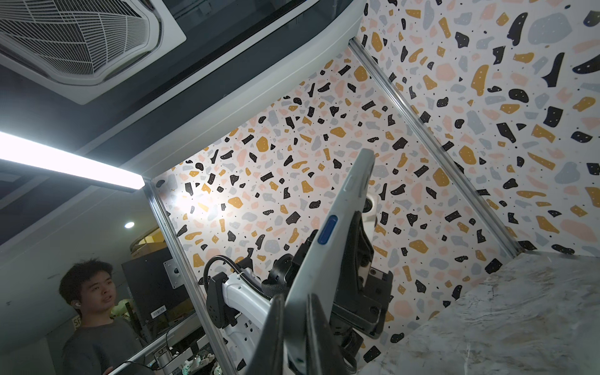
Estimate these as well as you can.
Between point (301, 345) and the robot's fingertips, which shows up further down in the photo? point (301, 345)
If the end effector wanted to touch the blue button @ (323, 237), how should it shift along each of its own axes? 1.5 centimetres to the right / 1.3 centimetres up / 2.9 centimetres forward
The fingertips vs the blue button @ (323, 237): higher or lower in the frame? lower
